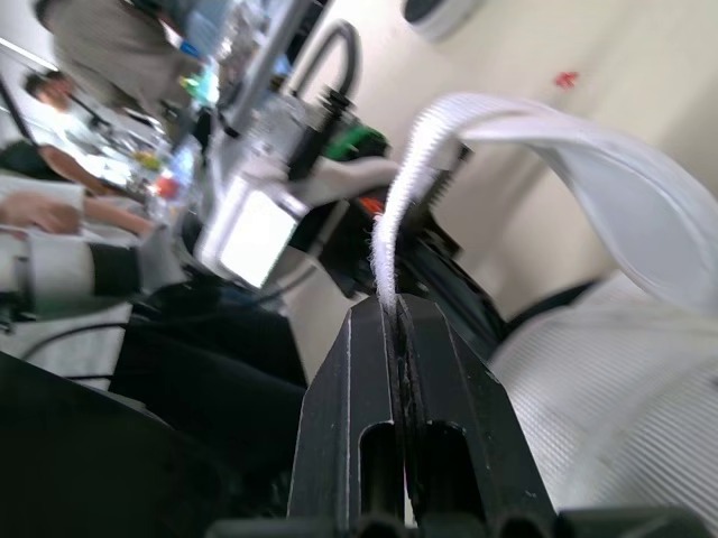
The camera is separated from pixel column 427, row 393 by 2.5 inches.
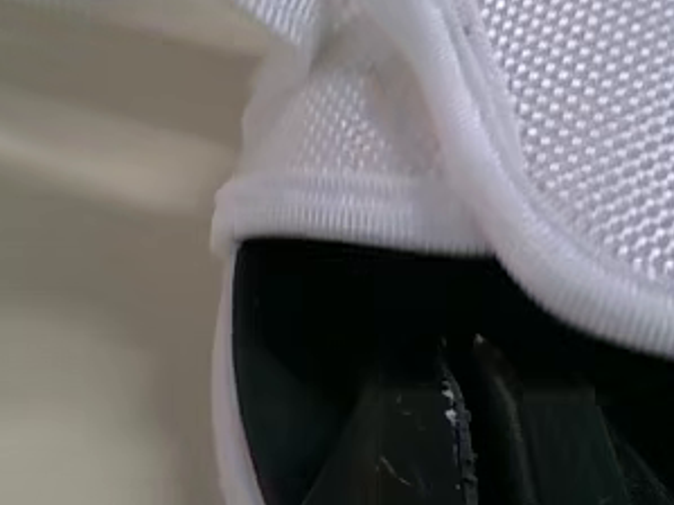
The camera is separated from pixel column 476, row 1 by 3.6 inches.
